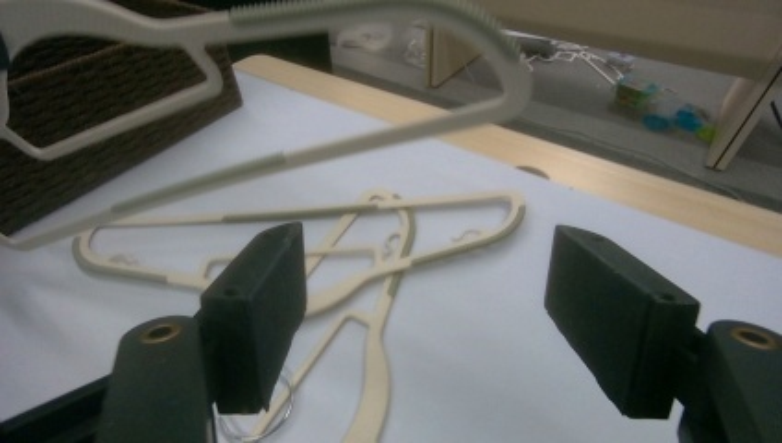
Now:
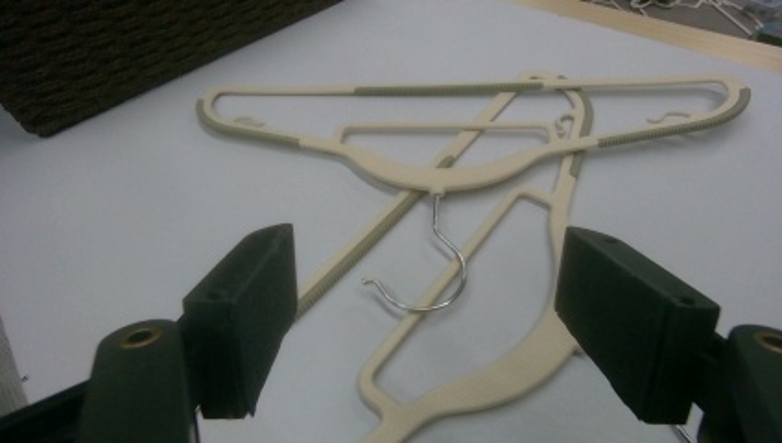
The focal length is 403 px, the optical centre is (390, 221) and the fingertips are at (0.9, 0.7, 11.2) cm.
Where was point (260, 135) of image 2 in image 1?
[132, 274]
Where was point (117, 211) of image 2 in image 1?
out of view
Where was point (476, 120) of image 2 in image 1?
[321, 246]
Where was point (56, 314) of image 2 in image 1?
out of view
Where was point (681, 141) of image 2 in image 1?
[479, 252]
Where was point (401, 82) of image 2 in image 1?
[264, 207]
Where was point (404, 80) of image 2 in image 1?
[267, 205]
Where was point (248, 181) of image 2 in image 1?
[117, 323]
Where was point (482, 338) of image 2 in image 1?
out of view
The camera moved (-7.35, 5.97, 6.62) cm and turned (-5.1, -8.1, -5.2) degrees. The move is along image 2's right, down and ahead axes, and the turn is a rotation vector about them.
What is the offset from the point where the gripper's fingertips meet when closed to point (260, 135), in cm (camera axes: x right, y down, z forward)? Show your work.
Same point in image 1: (132, 274)
Lens distortion: small
Corrected for the turn = (132, 274) rotated by (5.1, 8.1, 5.2) degrees = (205, 216)
Disparity in y = 216 - 135 = 81 px
Pixels from centre = 216 - 221 = -5 px
Depth = (focal length * move down - pixels from centre * move ahead) / disparity = (403 * 5.97 - (-5) * 6.62) / 81 = (2405.91 - (-33.1)) / 81 = 2439.01 / 81 = 30.1 cm
Right of the camera = (x - centre x) * depth / focal length = (260 - 390) * 30.1 / 403 = -9.7 cm
Down from the camera = (y - centre y) * depth / focal length = (135 - 221) * 30.1 / 403 = -6.4 cm
Offset = (right, down, depth) - fingertips = (-9.7, -6.4, 30.1) - (0.9, 0.7, 11.2) = (-10.6, -7.1, 18.9) cm
If I closed now, would that point be between the fingertips? no
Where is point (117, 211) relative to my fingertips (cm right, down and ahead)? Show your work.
Same point in image 1: out of view, so can't triangulate
Depth ≈ 26.8 cm
Right of the camera ≈ -18.4 cm
Down from the camera ≈ -0.7 cm
Offset = (right, down, depth) - fingertips = (-18.4, -0.7, 26.8) - (0.9, 0.7, 11.2) = (-19.3, -1.4, 15.6) cm
If I closed now, would that point be between the fingertips? no
